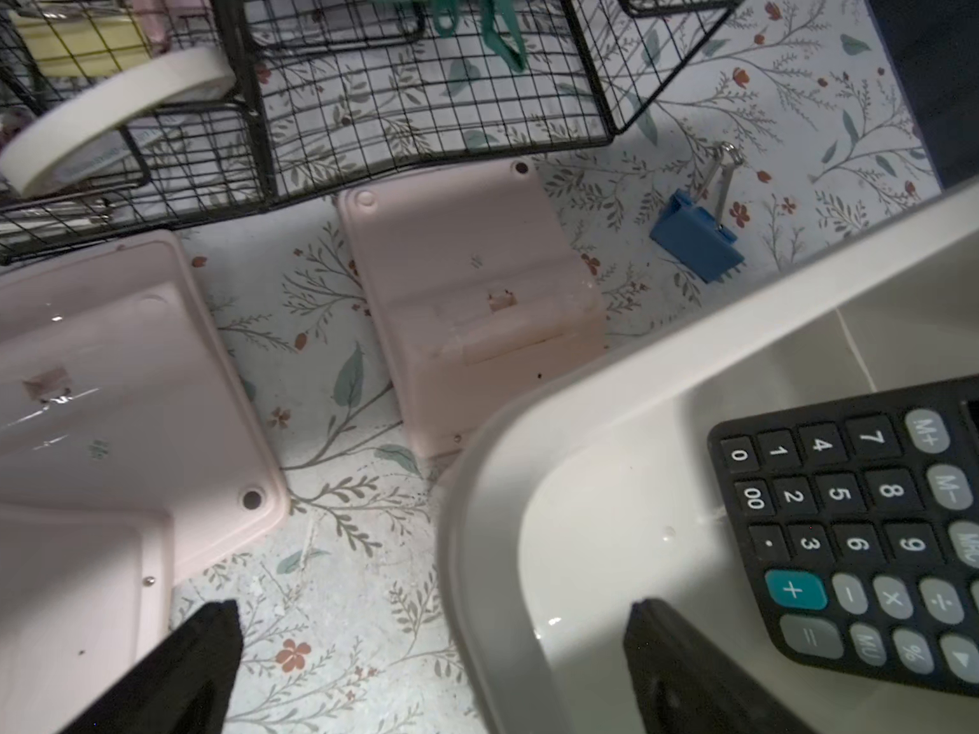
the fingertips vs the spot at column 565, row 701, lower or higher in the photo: higher
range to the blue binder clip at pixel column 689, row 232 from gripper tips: 266 millimetres
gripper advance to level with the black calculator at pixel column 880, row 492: 78 millimetres
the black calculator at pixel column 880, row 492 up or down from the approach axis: down
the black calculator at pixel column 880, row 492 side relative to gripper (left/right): right
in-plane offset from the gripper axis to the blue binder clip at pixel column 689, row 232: right: 160 millimetres / up: 45 millimetres
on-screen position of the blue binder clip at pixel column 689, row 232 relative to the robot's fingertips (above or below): above
